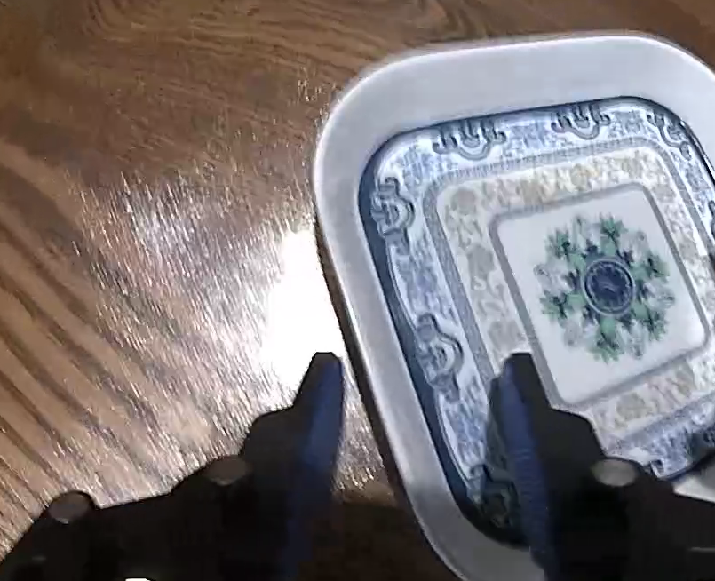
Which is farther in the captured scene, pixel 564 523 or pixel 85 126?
pixel 85 126

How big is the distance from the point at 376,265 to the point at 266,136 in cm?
5.1

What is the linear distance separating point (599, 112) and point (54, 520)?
185 millimetres

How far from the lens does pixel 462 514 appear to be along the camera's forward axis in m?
0.13

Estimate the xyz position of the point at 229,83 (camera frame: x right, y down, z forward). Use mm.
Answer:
(-42, -64, 161)

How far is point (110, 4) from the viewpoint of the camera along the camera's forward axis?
0.551 feet

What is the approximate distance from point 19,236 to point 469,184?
13.7 centimetres

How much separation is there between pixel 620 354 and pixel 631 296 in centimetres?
1.8

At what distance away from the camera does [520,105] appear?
159 millimetres

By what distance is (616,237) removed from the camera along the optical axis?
0.492ft

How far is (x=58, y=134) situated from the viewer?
15.2 cm

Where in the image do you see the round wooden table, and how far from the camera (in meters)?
[120,96], 0.157 meters

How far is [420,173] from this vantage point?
15.3 cm

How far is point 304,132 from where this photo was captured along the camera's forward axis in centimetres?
15.7

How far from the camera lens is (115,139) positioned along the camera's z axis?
153 mm

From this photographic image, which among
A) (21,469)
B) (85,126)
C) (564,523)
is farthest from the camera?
(85,126)

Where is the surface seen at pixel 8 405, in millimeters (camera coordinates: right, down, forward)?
(-99, 35, 129)

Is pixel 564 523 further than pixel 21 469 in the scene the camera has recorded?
No

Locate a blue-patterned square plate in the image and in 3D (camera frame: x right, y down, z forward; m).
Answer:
[599, 274], at (0.070, -0.004, 0.147)

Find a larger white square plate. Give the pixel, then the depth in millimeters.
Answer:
(342, 149), 143 millimeters
